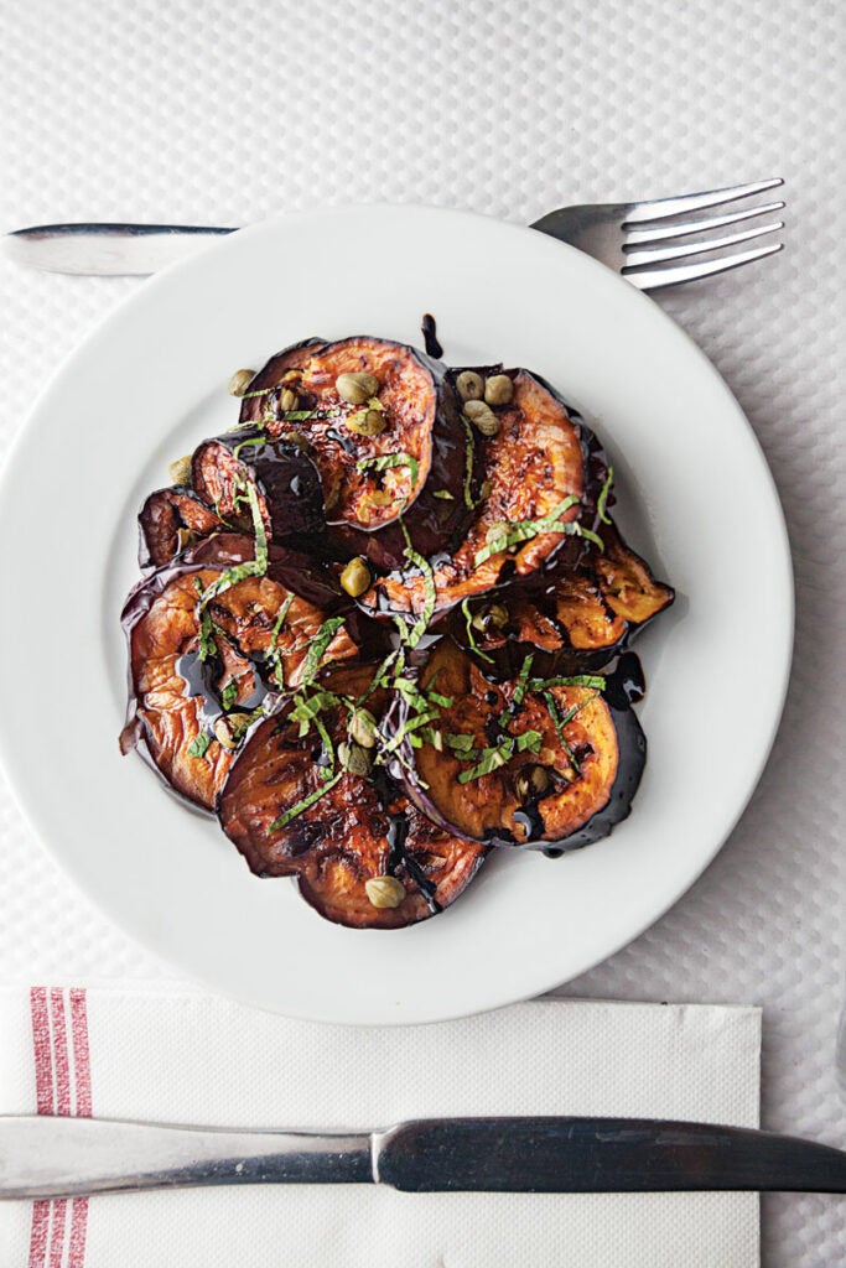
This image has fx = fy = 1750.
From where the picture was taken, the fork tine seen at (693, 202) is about 46 cm away.
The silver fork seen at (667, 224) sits 46 cm from the camera.
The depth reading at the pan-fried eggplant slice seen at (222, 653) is 44 cm.
